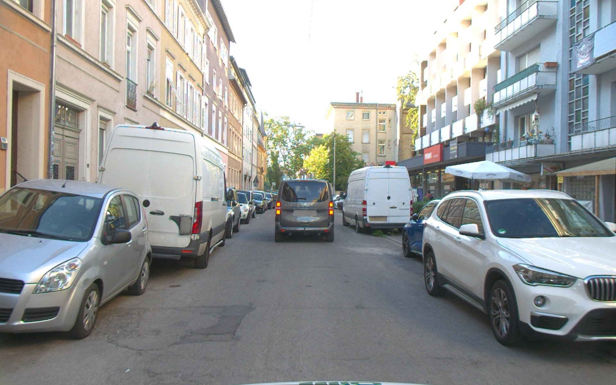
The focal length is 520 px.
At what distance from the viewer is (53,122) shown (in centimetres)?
1454

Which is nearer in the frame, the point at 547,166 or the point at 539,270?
the point at 539,270

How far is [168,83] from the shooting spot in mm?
24645

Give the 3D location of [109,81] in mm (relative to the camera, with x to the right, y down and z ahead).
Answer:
(-6465, -3271, 16463)

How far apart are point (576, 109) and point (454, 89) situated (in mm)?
36517

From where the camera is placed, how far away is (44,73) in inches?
480

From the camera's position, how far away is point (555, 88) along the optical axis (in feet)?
69.9

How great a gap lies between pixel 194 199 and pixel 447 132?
47.2 meters

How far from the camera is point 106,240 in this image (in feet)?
20.5

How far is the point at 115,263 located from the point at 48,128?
25.1 feet

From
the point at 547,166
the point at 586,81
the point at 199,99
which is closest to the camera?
the point at 586,81

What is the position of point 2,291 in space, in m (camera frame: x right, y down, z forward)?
(-2.97, 0.94, 4.96)

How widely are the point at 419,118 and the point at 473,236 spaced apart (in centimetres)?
6299

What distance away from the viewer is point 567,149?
21.0 metres

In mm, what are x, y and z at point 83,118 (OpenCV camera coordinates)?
(-6576, -1929, 14827)

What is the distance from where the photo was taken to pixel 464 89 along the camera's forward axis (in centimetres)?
5186

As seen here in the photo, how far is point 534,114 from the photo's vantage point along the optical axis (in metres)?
21.9

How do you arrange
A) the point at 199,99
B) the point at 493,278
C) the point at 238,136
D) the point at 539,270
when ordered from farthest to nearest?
1. the point at 238,136
2. the point at 199,99
3. the point at 493,278
4. the point at 539,270

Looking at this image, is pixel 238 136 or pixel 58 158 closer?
pixel 58 158

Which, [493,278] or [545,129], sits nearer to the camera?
[493,278]

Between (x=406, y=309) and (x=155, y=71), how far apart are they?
702 inches

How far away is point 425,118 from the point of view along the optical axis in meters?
64.0

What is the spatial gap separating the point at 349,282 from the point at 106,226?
14.3 feet
